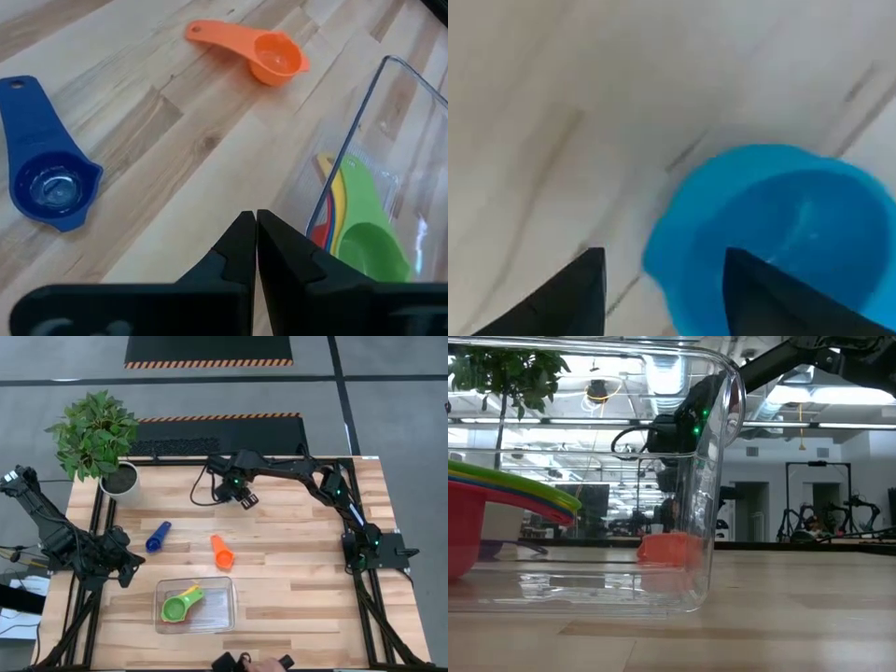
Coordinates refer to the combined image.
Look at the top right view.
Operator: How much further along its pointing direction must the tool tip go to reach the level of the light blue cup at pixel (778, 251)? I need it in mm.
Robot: 17 mm
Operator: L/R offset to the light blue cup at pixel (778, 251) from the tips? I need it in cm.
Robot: 3.4 cm right
